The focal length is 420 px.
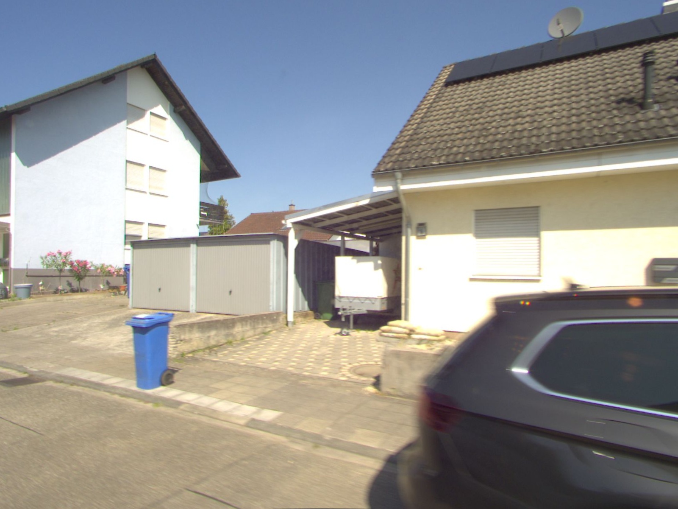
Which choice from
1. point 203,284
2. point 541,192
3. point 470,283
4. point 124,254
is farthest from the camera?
point 124,254

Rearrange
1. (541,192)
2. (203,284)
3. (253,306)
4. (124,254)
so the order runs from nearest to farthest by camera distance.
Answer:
1. (541,192)
2. (253,306)
3. (203,284)
4. (124,254)

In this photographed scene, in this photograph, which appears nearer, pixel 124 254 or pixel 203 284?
pixel 203 284

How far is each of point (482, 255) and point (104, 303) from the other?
12321 mm

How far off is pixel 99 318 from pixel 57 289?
7.44 metres

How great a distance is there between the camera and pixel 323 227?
11813 mm

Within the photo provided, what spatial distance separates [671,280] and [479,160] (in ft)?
11.0

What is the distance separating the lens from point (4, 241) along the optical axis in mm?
16194

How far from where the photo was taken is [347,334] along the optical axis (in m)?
9.02

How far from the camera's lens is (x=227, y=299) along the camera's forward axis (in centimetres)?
1096

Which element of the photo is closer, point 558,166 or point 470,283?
point 558,166

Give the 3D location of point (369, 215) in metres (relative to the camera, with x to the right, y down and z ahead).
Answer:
(0.74, -0.94, 10.45)

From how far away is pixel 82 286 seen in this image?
17529 millimetres

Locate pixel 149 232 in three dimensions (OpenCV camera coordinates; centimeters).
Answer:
(-964, -109, 2070)

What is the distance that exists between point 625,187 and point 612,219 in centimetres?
52

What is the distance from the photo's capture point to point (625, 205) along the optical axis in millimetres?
6968

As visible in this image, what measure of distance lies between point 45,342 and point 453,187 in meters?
8.80

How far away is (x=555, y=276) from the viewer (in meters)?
7.37

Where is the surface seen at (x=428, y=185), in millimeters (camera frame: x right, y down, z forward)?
(1662, -1236, 7918)

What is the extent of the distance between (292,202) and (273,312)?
3298 centimetres

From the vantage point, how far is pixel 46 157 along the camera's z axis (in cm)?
1636

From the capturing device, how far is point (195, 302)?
11448mm

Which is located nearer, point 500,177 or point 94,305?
point 500,177
